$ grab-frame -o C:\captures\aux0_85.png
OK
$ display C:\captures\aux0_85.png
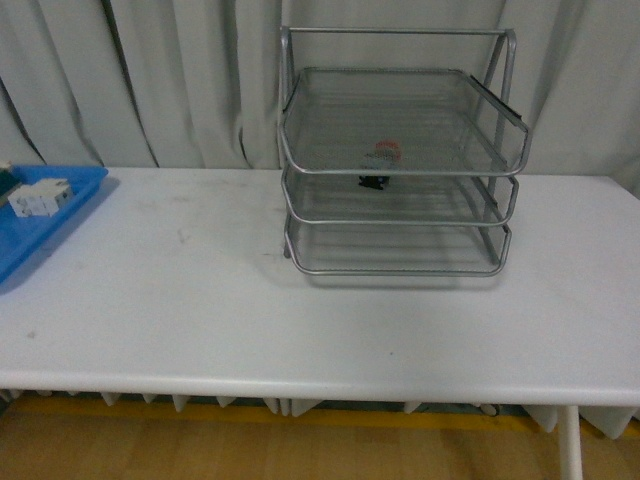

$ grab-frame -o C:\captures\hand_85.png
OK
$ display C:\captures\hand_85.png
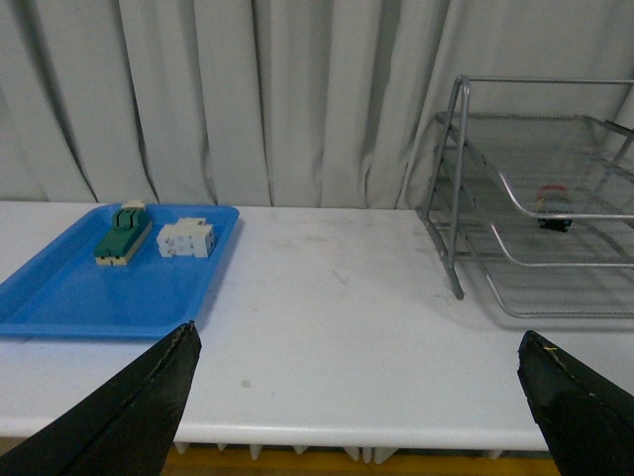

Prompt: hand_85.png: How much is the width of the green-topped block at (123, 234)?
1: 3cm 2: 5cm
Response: 2: 5cm

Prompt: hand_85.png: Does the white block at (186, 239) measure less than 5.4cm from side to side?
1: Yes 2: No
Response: 2: No

